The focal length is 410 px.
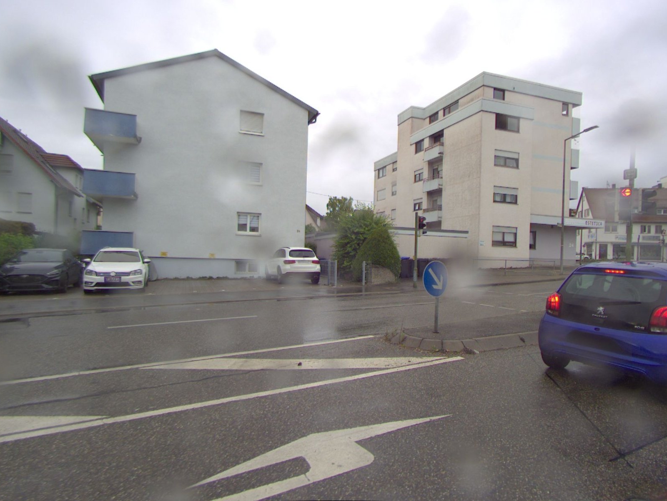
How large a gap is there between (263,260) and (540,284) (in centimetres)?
1835

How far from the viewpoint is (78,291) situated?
13494 mm

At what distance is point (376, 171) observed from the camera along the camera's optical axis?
54.0m

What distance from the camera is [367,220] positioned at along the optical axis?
20445 mm

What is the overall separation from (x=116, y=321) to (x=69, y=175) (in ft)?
106

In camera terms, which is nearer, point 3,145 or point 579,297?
point 579,297

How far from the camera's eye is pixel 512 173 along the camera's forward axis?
32.8m

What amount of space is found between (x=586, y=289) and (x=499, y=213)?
29.6 meters

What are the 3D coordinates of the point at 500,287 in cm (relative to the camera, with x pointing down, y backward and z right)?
(145, -1673, 684)

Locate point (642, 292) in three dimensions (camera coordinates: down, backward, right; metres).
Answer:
(0.44, -4.45, 3.38)

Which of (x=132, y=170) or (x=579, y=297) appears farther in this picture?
(x=132, y=170)

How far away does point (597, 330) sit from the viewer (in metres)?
4.65

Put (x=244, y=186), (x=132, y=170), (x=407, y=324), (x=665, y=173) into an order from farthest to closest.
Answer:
1. (x=665, y=173)
2. (x=244, y=186)
3. (x=132, y=170)
4. (x=407, y=324)

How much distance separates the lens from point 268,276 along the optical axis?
69.8 ft

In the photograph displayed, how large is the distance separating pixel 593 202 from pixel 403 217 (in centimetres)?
4937

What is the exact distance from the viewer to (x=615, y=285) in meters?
4.70

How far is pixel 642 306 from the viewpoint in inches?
172

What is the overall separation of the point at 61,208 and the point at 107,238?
20974mm

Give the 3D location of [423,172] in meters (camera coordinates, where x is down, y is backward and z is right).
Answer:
(-7.14, -39.05, 8.60)

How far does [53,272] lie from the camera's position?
12977 mm

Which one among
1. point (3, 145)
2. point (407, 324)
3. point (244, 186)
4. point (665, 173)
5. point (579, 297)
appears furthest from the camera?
point (665, 173)

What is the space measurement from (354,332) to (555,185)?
2690 centimetres
